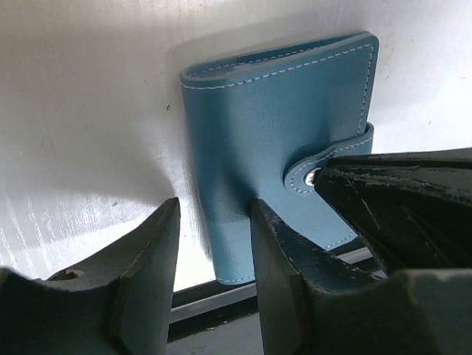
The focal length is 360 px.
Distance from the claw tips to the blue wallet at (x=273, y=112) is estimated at 0.047 m.
